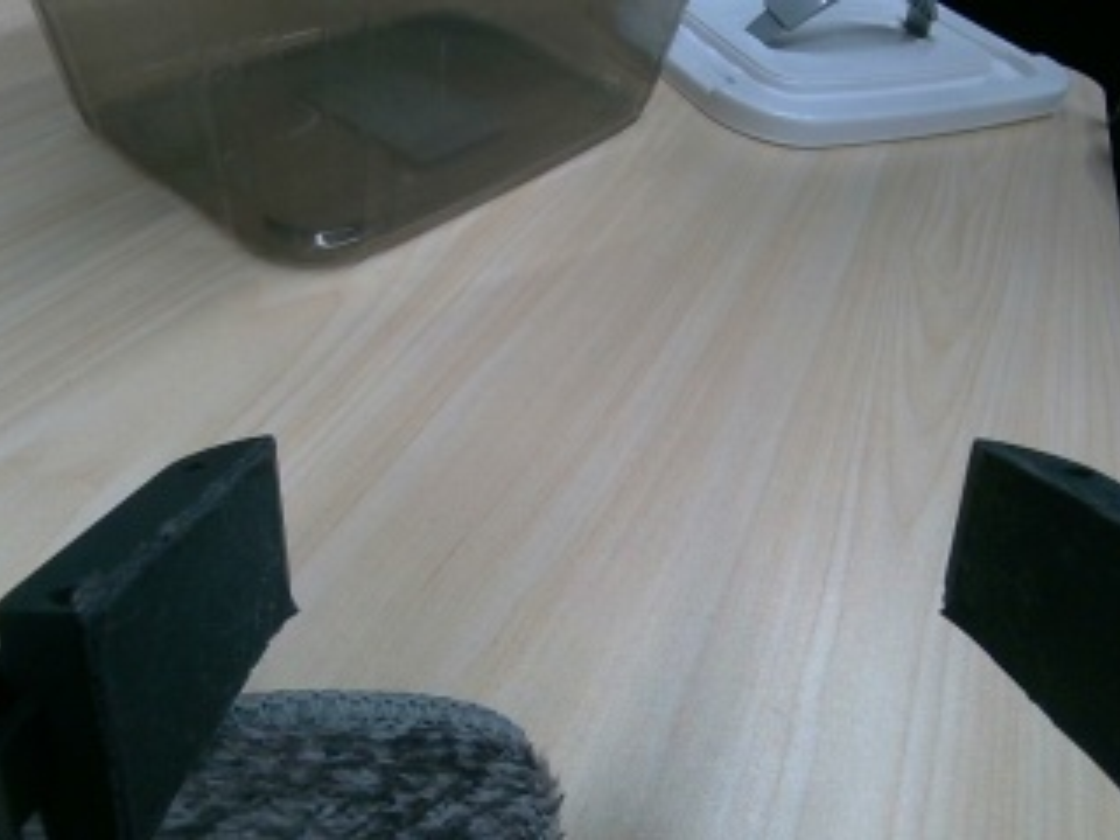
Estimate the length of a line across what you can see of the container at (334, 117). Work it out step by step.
Actual size ≈ 18.3 cm
Edge pixels: (92, 131), (614, 131)
Size in the image = 614 − 92 = 522 px
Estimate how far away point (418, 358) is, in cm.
20.8
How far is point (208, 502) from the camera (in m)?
0.072
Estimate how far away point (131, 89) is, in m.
0.215
